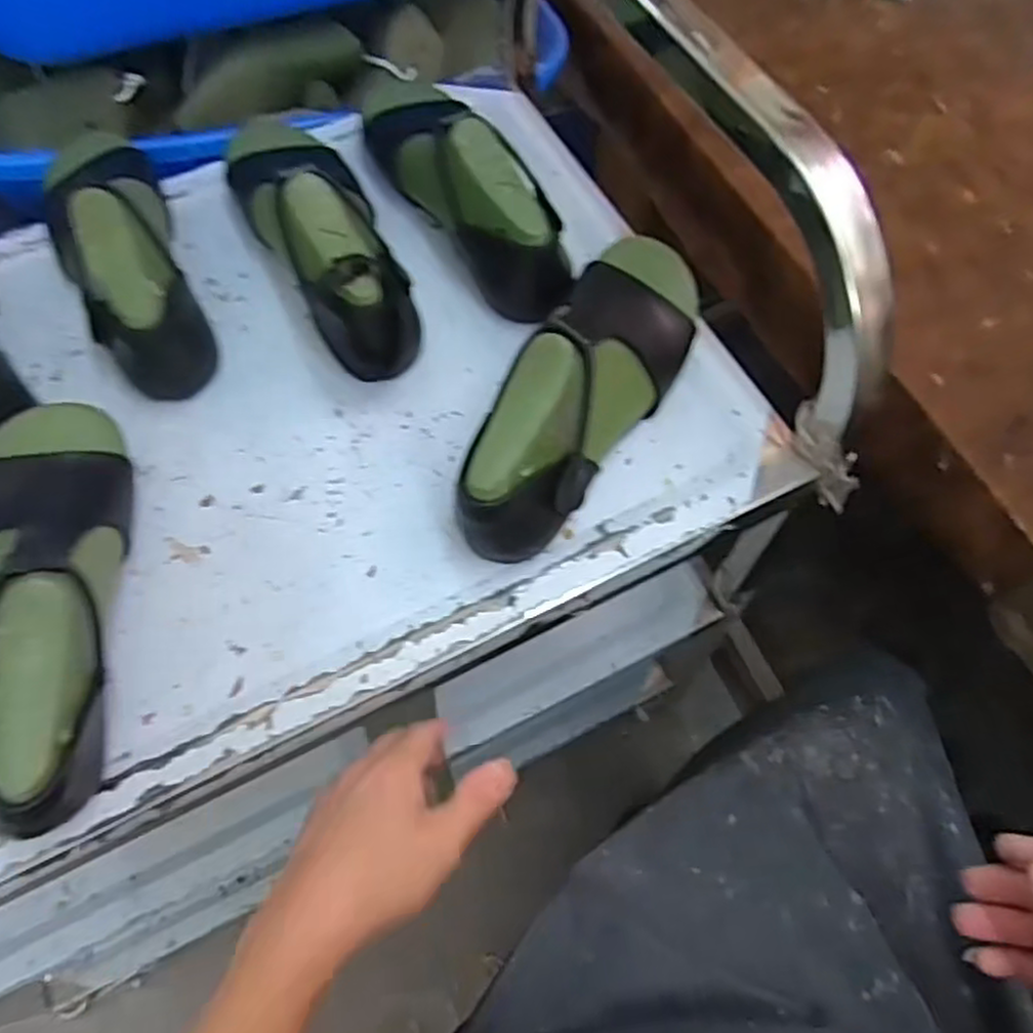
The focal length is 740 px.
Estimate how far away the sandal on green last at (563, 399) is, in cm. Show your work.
Edges: (684, 260), (465, 540)
True size ≈ 21.0 cm
Size in pixels = sqrt((684 - 465)^2 + (540 - 260)^2) = 355 px
Depth = focal length * true size / size in pixels = 740 * 21.0 / 355 = 43.8 cm
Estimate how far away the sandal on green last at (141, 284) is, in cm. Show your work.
Edges: (78, 138), (173, 401)
True size ≈ 18.7 cm
Size in pixels = sqrt((173 - 78)^2 + (401 - 138)^2) = 280 px
Depth = focal length * true size / size in pixels = 740 * 18.7 / 280 = 49.4 cm
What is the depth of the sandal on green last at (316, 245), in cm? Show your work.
Edges: (249, 121), (410, 366)
True size ≈ 19.7 cm
Size in pixels = sqrt((410 - 249)^2 + (366 - 121)^2) = 293 px
Depth = focal length * true size / size in pixels = 740 * 19.7 / 293 = 49.8 cm
